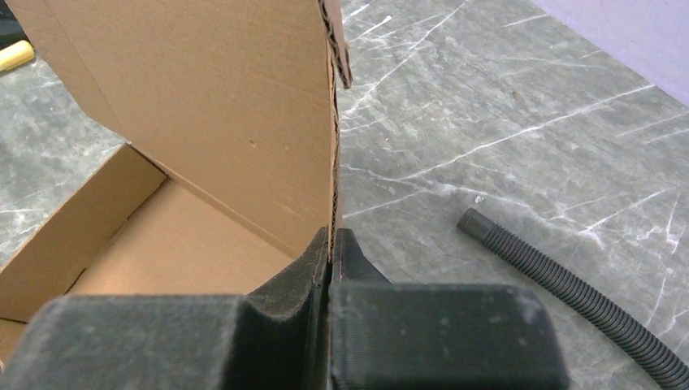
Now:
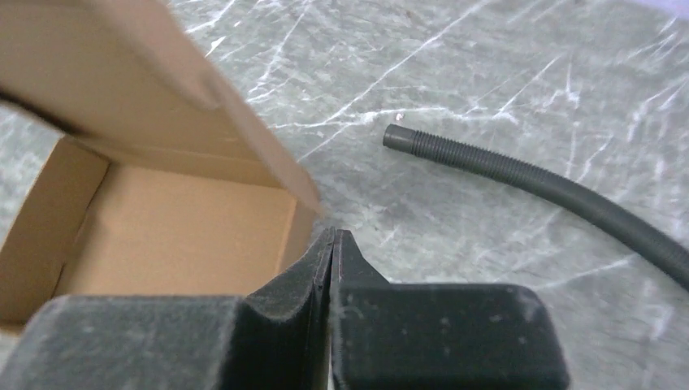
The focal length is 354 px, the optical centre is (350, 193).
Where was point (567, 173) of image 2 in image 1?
[647, 323]
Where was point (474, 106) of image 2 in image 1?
[561, 214]
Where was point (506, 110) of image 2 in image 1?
[594, 229]
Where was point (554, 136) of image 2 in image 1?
[641, 276]
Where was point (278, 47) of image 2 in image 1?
[372, 85]
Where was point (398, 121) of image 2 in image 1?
[476, 204]
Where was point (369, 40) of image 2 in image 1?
[466, 108]
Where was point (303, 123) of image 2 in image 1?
[377, 174]
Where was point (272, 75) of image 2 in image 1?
[359, 112]
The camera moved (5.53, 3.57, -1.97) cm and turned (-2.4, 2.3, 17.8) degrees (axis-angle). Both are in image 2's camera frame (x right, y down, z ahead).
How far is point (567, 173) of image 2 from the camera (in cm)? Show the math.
Match in image 1: (647, 323)
Lens distortion: small
Corrected for the turn = (647, 323) rotated by (2.4, -2.3, -17.8) degrees = (643, 212)
Parallax in x = 643 - 567 = 76 px
Pixels from centre = 643 - 350 = 293 px
Depth = (focal length * move right - pixels from centre * move ahead) / parallax = (354 * 5.53 - 293 * (-1.97)) / 76 = (1957.62 - (-577.21)) / 76 = 2534.83 / 76 = 33.4 cm
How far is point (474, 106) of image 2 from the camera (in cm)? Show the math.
Match in image 1: (561, 214)
Lens distortion: small
Corrected for the turn = (561, 214) rotated by (2.4, -2.3, -17.8) degrees = (537, 137)
Parallax in x = 537 - 474 = 63 px
Pixels from centre = 537 - 350 = 187 px
Depth = (focal length * move right - pixels from centre * move ahead) / parallax = (354 * 5.53 - 187 * (-1.97)) / 63 = (1957.62 - (-368.39)) / 63 = 2326.01 / 63 = 36.9 cm
